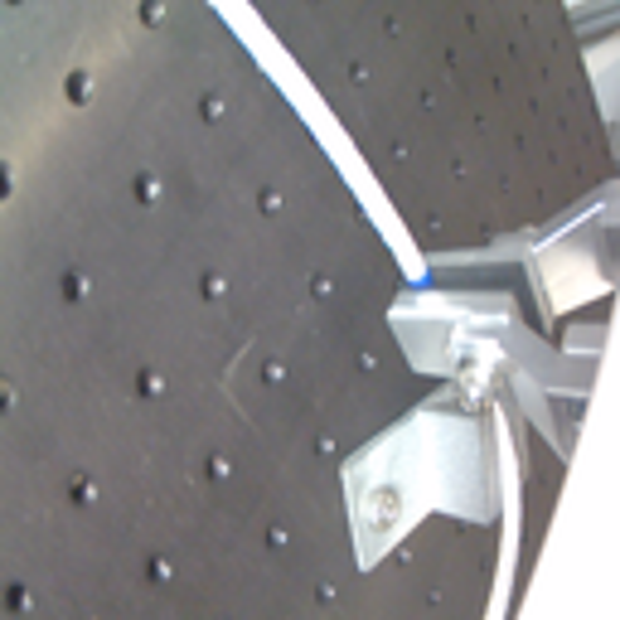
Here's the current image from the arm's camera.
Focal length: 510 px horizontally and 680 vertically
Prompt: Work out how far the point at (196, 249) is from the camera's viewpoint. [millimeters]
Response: Roughly 125 mm.

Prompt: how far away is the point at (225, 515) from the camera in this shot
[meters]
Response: Roughly 0.128 m.

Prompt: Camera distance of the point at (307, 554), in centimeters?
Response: Roughly 14.3 cm.

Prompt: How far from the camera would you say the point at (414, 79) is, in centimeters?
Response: Roughly 17.5 cm.

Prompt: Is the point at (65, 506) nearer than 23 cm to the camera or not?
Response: Yes.

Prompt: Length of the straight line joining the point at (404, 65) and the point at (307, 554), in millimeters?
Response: Roughly 128 mm.

